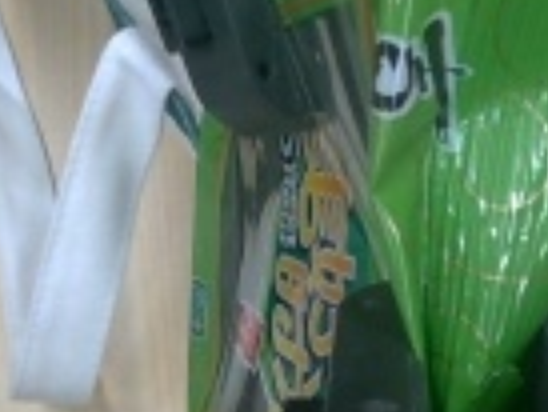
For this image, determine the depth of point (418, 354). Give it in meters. 0.09 m
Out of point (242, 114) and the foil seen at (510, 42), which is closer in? the foil seen at (510, 42)
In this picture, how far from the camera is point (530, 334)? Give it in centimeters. 9 cm
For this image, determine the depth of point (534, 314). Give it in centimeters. 9 cm
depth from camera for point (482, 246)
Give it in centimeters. 9 cm
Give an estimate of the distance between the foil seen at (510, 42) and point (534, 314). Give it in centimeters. 3 cm
